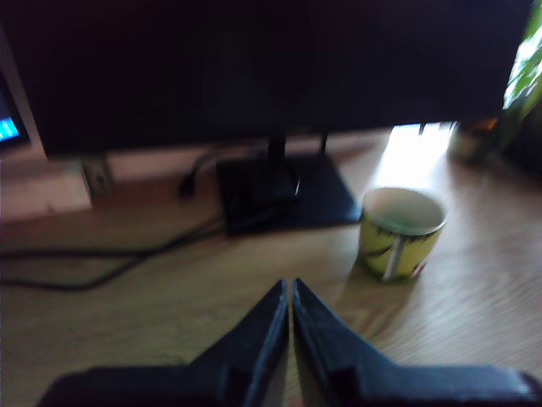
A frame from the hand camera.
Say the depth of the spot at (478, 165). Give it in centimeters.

61.7 cm

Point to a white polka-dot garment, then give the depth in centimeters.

Not in frame

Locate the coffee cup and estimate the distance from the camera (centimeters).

(400, 235), 36.5 cm

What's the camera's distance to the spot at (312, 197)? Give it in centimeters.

52.2 cm

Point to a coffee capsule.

Not in frame

